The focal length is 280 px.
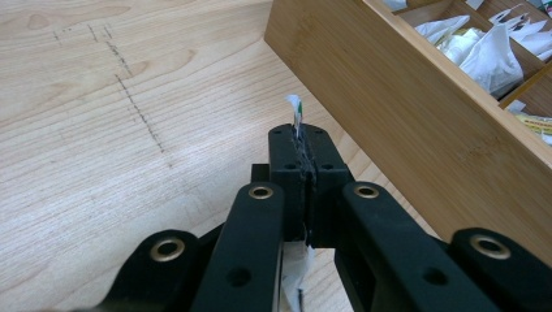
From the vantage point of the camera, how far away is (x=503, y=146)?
0.12m

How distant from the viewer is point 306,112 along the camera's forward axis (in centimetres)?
19.8

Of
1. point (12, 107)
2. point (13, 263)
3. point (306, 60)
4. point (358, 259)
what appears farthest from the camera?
point (306, 60)

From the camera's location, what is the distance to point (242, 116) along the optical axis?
18.3 cm

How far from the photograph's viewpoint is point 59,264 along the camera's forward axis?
0.12 m

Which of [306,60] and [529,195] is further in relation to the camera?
[306,60]

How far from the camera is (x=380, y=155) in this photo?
0.18m

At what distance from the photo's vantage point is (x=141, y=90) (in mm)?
174

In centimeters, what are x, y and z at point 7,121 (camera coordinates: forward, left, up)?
(14.5, 13.9, 1.8)

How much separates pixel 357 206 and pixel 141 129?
0.14m

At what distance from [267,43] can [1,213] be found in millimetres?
191

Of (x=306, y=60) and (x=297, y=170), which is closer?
(x=297, y=170)

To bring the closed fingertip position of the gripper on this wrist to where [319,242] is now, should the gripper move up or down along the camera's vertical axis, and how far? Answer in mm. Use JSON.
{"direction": "down", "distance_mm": 32}

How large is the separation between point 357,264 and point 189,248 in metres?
0.04

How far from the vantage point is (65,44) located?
0.18 meters

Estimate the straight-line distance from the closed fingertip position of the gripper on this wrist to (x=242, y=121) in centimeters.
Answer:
8.0

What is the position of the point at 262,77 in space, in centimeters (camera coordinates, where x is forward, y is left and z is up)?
(20.5, 1.0, 5.7)

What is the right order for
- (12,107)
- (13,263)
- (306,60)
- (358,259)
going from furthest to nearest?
(306,60) → (12,107) → (13,263) → (358,259)

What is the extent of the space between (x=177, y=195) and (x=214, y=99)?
69 mm

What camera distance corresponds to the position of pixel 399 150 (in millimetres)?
169

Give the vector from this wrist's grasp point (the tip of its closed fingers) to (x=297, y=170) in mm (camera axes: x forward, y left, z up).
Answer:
(-23, -2, -9)

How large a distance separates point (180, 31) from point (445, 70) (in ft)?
0.58

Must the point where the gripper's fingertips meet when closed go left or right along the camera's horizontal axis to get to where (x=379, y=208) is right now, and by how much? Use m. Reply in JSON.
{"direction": "right", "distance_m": 0.021}

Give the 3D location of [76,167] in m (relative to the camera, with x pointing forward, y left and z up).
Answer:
(0.142, 0.101, -0.005)

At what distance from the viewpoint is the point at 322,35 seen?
17.9 cm

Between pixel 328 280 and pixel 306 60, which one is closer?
pixel 328 280

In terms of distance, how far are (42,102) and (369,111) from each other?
18.8cm
